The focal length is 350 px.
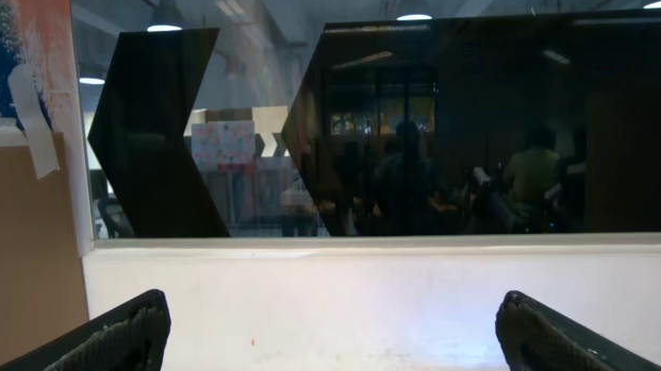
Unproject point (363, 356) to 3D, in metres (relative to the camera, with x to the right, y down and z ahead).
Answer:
(0.067, 0.347, 0.695)

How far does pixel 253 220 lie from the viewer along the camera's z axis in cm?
72.5

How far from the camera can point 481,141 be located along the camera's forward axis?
0.675 meters

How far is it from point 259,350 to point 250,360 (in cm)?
3.1

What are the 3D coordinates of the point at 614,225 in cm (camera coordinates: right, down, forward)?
(56.2, 8.0, 67.6)

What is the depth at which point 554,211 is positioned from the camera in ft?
2.233

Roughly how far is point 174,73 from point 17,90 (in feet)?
0.823

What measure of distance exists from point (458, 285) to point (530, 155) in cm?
29.0

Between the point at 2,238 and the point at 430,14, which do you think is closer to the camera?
the point at 2,238

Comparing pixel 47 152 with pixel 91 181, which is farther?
pixel 91 181

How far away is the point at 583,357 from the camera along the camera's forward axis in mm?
64

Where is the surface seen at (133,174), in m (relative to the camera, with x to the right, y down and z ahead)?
(-0.416, -0.022, 0.726)

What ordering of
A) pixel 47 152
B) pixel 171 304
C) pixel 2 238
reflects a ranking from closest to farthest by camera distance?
pixel 2 238
pixel 47 152
pixel 171 304

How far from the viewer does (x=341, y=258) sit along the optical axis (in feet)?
2.216

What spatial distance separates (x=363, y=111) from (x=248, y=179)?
27.2 centimetres

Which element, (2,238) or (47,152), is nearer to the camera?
(2,238)

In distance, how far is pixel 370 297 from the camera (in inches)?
26.77

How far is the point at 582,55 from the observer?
0.642 meters

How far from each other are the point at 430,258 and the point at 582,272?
289mm

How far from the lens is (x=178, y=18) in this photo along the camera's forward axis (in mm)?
682

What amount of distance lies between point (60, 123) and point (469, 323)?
0.882m

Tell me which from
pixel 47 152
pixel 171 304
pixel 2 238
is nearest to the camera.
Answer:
pixel 2 238

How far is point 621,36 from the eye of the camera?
0.633 meters
